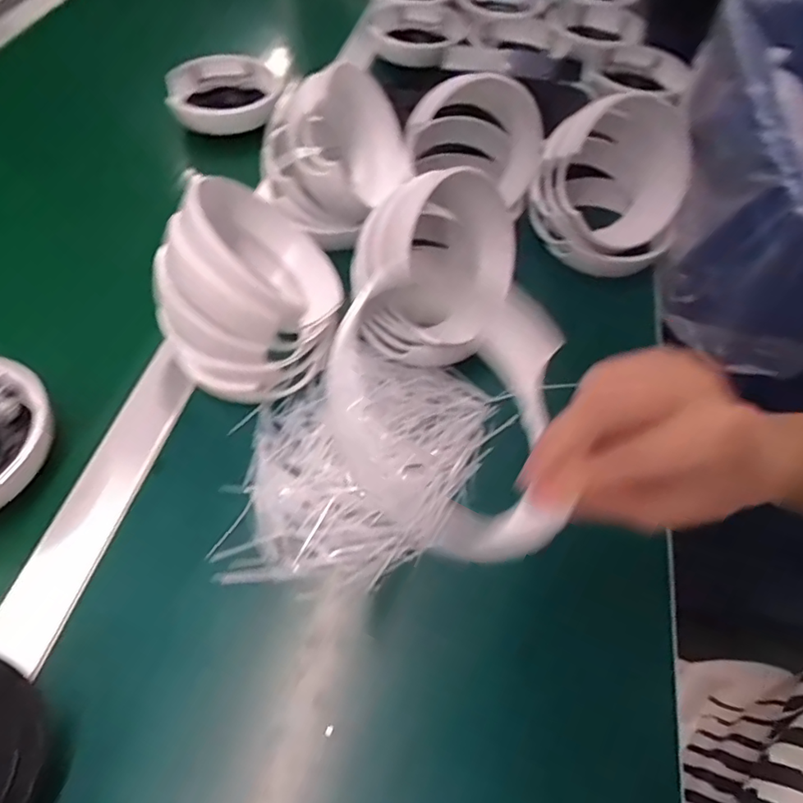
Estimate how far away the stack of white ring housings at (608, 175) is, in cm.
49.9
